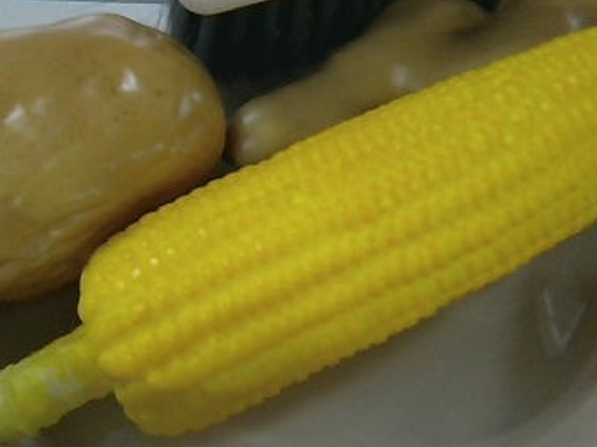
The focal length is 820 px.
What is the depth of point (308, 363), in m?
0.17
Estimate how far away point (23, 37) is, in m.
0.20
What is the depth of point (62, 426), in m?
0.19
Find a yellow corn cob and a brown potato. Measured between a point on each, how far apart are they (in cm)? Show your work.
Yellow corn cob: pixel (308, 255), depth: about 16.9 cm
Brown potato: pixel (41, 136), depth: about 18.2 cm
Gap across the image: about 6.3 cm
Depth gap = 18.2 - 16.9 = 1.3 cm
Distance = sqrt(gap across the image^2 + depth gap^2) = sqrt(6.3^2 + 1.3^2) = 6.4 cm
